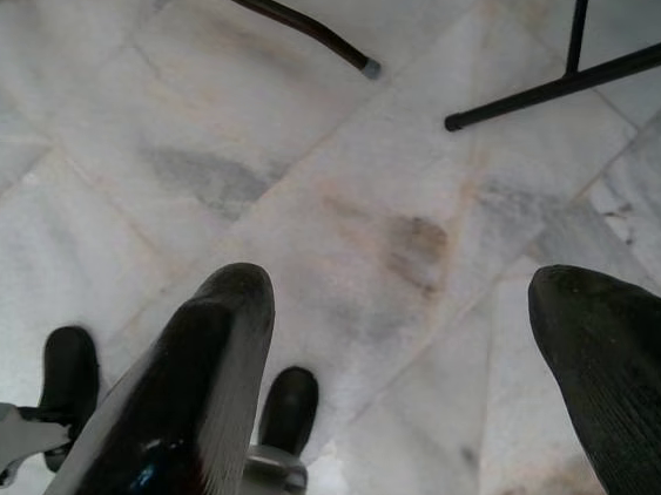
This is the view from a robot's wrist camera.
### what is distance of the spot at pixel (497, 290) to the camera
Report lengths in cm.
67.4 centimeters

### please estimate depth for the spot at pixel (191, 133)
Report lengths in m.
0.707 meters

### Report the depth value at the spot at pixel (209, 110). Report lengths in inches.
28.0 inches

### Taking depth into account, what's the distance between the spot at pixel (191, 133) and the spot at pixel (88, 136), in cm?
15.5 centimeters

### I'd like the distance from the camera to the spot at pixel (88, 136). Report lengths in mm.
710 millimeters

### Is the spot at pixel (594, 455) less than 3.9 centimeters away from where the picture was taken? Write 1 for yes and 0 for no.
0

